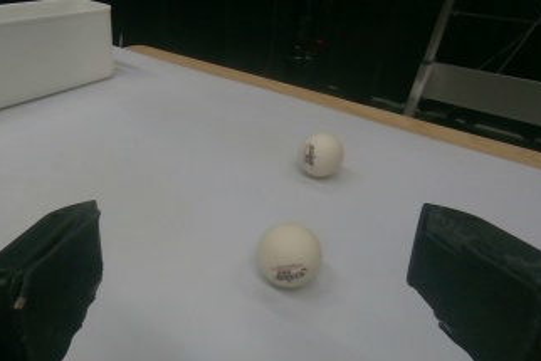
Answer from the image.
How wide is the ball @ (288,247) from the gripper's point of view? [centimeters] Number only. 3.7
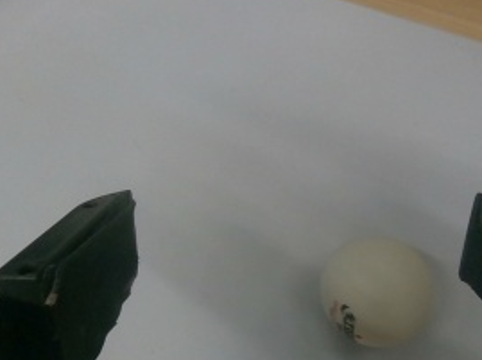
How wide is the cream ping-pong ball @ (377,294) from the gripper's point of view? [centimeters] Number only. 3.7
